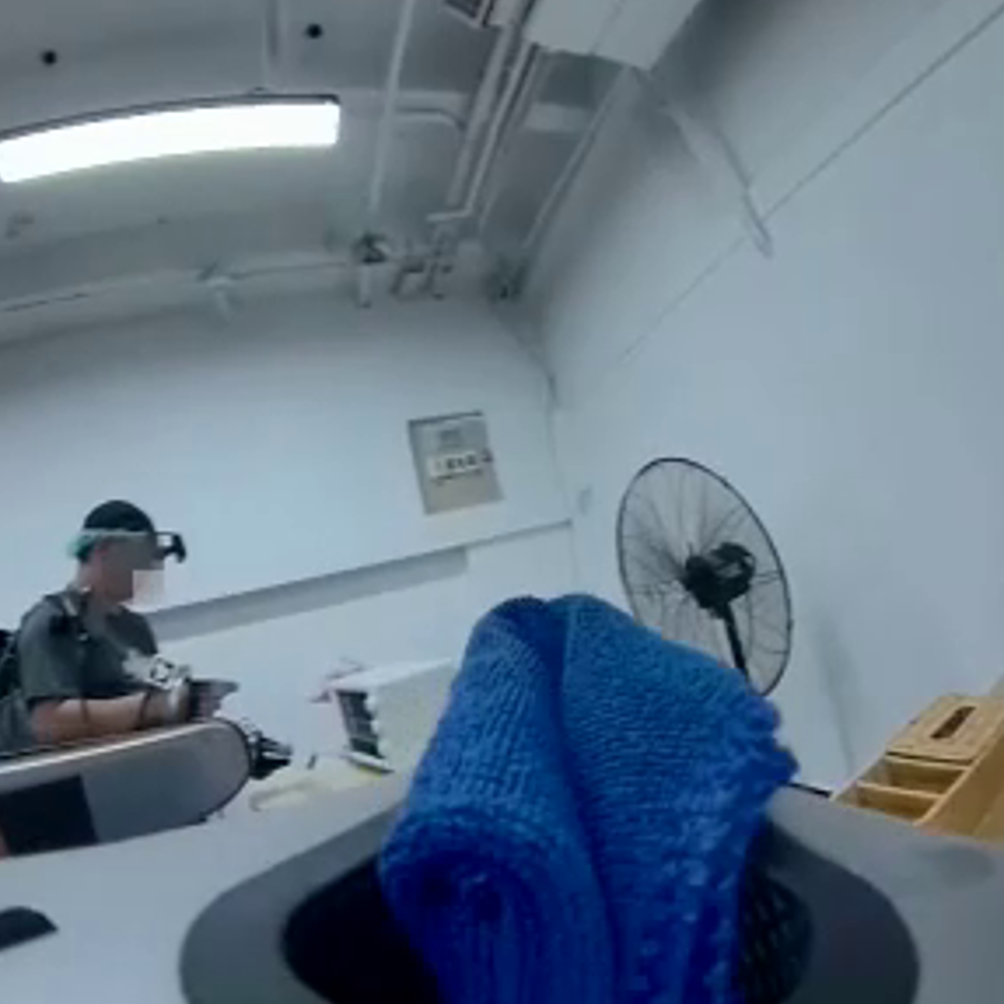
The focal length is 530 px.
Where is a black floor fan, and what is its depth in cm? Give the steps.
Position in the image: (701, 568)
Edge pixels: (620, 513), (788, 614)
Size in the image = sqrt((788 - 620)**2 + (614 - 513)**2) = 196 px
Real size ~ 65.3 cm
Depth = focal length * real size / size in the image = 530 * 65.3 / 196 = 176.6 cm
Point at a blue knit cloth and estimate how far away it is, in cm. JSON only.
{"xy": [561, 865], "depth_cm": 6.2}
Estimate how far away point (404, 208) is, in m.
2.694
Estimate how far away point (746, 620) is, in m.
1.637
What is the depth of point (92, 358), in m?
2.409
